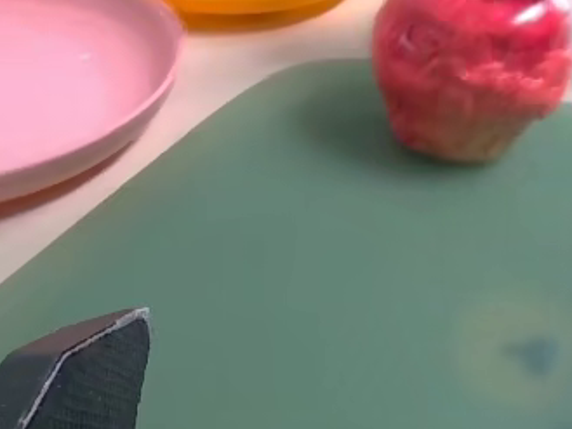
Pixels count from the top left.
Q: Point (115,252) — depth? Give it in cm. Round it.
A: In camera coordinates, point (115,252) has a depth of 24 cm.
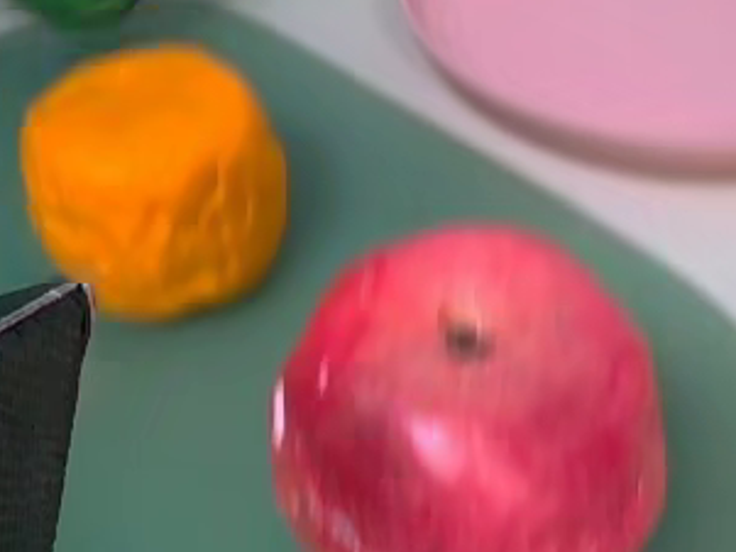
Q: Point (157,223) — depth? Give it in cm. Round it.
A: In camera coordinates, point (157,223) has a depth of 23 cm.
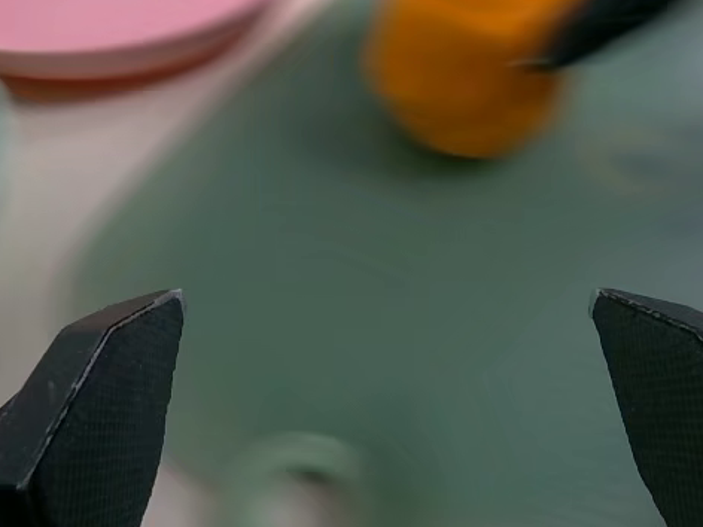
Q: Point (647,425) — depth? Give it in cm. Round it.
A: In camera coordinates, point (647,425) has a depth of 9 cm.
